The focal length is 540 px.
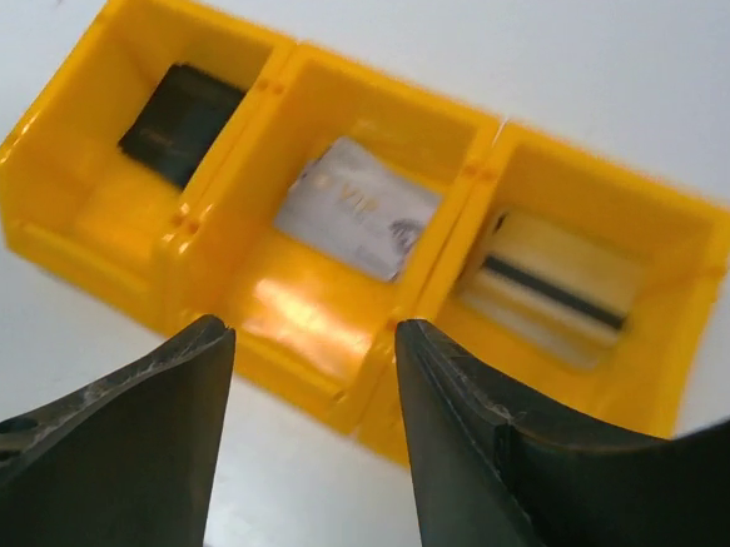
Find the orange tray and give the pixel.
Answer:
[79,244]

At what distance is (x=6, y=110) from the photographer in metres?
0.379

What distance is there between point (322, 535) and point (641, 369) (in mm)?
186

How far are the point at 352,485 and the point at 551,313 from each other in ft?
0.486

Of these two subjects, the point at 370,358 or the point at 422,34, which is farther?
the point at 422,34

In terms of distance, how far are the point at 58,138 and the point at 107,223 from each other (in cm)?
6.5

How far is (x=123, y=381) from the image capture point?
0.091m

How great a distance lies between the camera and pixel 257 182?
0.994ft

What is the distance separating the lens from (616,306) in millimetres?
314

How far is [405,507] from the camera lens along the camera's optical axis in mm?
303

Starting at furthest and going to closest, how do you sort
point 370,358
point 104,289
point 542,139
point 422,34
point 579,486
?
1. point 422,34
2. point 104,289
3. point 542,139
4. point 370,358
5. point 579,486

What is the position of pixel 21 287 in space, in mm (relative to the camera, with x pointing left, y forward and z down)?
(229, 342, 9)

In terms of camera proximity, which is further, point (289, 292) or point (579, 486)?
point (289, 292)

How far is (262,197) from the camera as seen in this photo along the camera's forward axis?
317 mm

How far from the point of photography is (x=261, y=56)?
1.021ft

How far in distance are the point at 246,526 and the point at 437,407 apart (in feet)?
0.799

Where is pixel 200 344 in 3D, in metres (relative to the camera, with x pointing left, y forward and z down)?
(0.035, 0.114, 0.015)

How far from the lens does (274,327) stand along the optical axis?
328 millimetres
